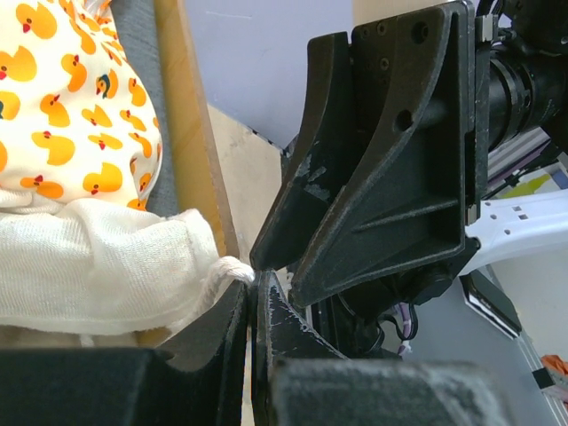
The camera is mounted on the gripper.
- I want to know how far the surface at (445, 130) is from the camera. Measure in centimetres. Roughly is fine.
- Estimated at 15 cm.
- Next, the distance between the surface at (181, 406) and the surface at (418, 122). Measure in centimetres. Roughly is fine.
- Roughly 13 cm.
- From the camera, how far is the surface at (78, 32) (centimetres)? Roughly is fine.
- Estimated at 17 cm.
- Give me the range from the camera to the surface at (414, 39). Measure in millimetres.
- Around 146 mm.
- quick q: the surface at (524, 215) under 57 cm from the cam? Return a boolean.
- True
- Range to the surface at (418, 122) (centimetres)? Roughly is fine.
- Depth: 14 cm.
